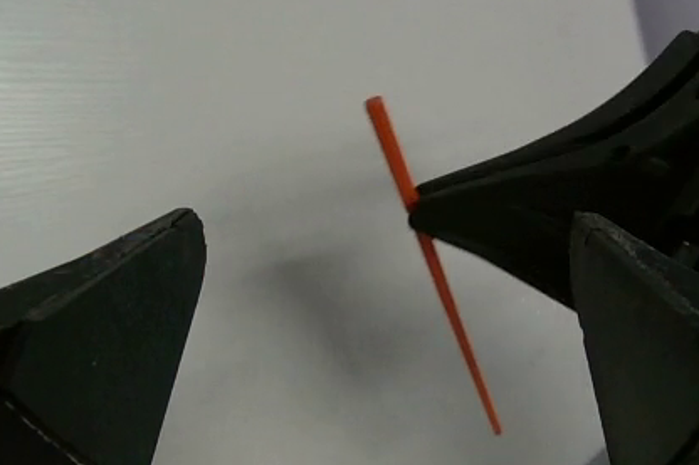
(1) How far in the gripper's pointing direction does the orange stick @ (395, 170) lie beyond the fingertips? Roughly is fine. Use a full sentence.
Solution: Ignoring sideways offset, the orange stick @ (395, 170) is ahead of the fingertips along the gripper's pointing direction by 0.07 metres.
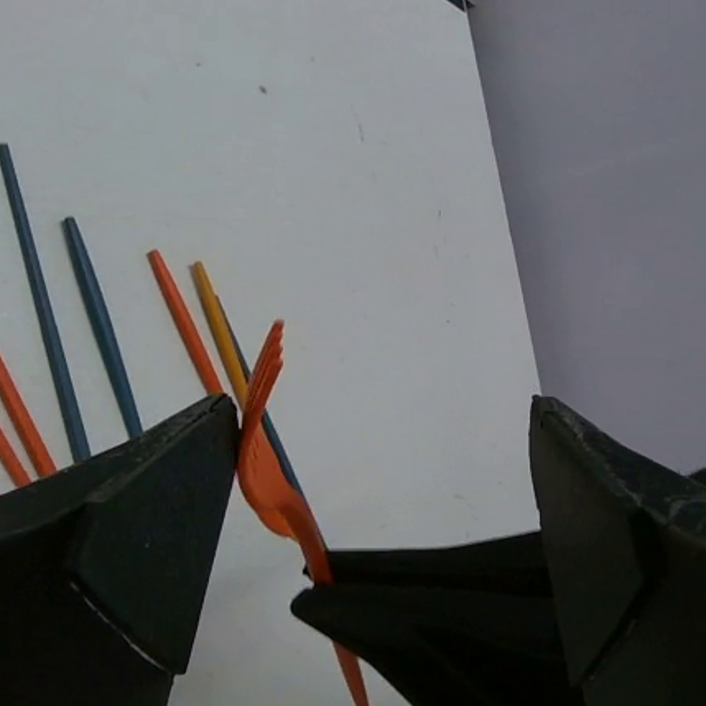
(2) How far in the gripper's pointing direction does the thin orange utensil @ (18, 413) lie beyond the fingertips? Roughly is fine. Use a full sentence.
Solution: Ignoring sideways offset, the thin orange utensil @ (18, 413) is ahead of the fingertips along the gripper's pointing direction by 0.07 metres.
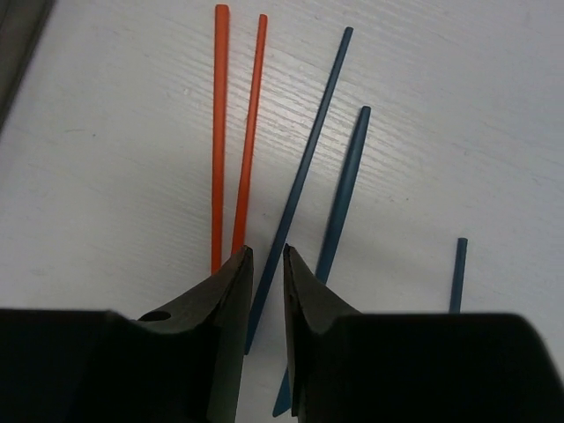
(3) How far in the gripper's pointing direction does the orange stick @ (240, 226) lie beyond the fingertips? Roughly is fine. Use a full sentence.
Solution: Ignoring sideways offset, the orange stick @ (240, 226) is ahead of the fingertips along the gripper's pointing direction by 0.03 metres.
